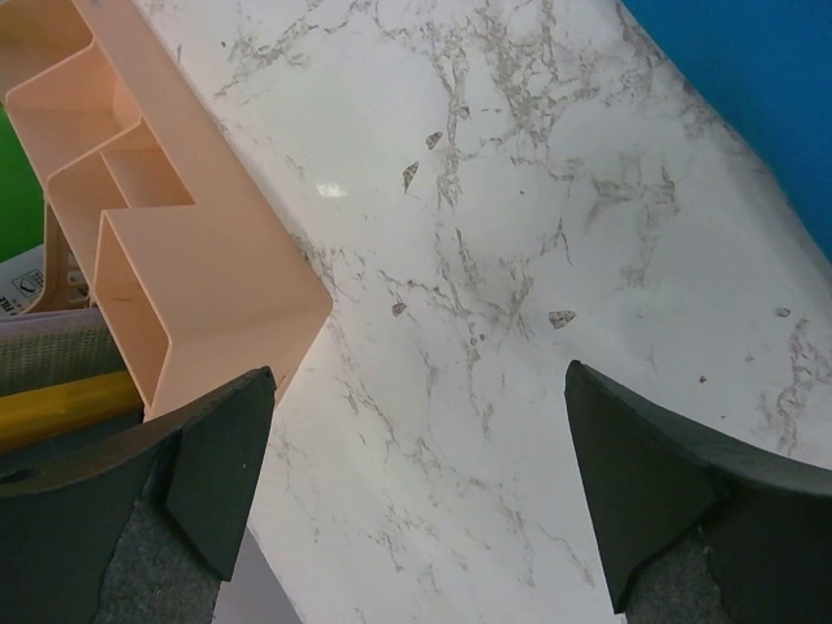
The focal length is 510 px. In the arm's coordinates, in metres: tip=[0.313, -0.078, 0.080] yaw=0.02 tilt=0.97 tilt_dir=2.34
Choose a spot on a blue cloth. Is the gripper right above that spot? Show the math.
Blue cloth: pixel (755, 55)
Going straight down, the gripper lands at: (541, 333)
Error right in the picture: about 0.062 m
Error up in the picture: about 0.088 m
Picture right, in the arm's axes = (cos(yaw), sin(yaw)) = (cos(0.02), sin(0.02)) = (1.000, 0.020)
Picture up, in the arm's axes = (-sin(yaw), cos(yaw)) = (-0.020, 1.000)
Move = error right * picture right + error up * picture up = 0.062 * (1.000, 0.020) + 0.088 * (-0.020, 1.000) = (0.060, 0.089) m
New position = tip + move = (0.313, -0.078) + (0.060, 0.089) = (0.373, 0.011) m
Length of the move = sqrt(0.060^2 + 0.089^2) = 0.107 m
Lined up (within 0.02 m)? 0.107 >= 0.02, so no
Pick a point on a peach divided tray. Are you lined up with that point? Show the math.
Peach divided tray: pixel (206, 291)
Going straight down, the gripper lands at: (541, 333)
Error right in the picture: about -0.140 m
Error up in the picture: about 0.008 m
Picture right, in the arm's axes = (cos(yaw), sin(yaw)) = (cos(0.02), sin(0.02)) = (1.000, 0.020)
Picture up, in the arm's axes = (-sin(yaw), cos(yaw)) = (-0.020, 1.000)
Move = error right * picture right + error up * picture up = -0.140 * (1.000, 0.020) + 0.008 * (-0.020, 1.000) = (-0.140, 0.005) m
New position = tip + move = (0.313, -0.078) + (-0.140, 0.005) = (0.173, -0.073) m
Length of the move = sqrt((-0.140)^2 + 0.005^2) = 0.140 m
Lined up (within 0.02 m)? 0.140 >= 0.02, so no
